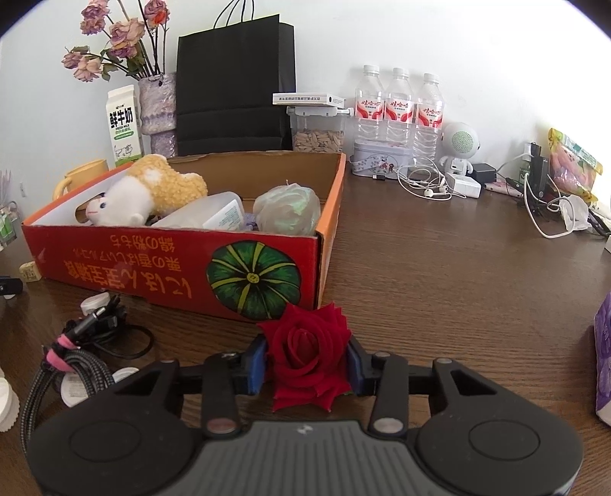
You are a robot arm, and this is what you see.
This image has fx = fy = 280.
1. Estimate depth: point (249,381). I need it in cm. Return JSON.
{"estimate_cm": 9.1}
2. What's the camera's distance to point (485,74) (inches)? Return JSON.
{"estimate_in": 16.2}
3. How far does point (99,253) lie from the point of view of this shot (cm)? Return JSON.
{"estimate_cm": 17.6}
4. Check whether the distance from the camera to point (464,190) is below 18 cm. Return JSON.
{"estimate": false}
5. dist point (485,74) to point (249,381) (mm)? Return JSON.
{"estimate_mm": 708}
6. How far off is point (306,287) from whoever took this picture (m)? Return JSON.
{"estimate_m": 0.160}
